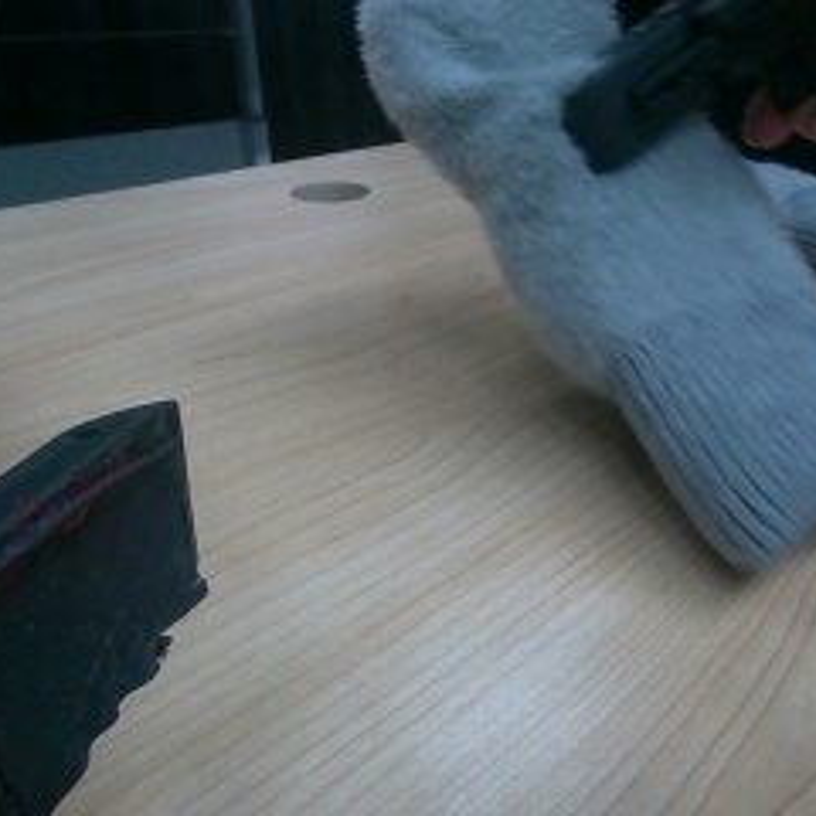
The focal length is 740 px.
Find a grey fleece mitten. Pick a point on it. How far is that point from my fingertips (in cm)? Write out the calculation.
Where the fingertips would meet: at (550, 450), depth ≈ 11.2 cm
Grey fleece mitten: at (651, 263), depth ≈ 20.0 cm
Ahead = object depth − fingertip depth = 20.0 − 11.2 = 8.8 cm
Right of the fingertips ≈ 3.6 cm
Down from the fingertips ≈ -4.6 cm
Total distance = √(ahead² + right² + down²) = √(8.8² + 3.6² + (-4.6)²) = 10.6 cm
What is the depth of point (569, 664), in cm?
15.9
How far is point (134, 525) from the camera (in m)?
0.073
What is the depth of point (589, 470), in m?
0.222
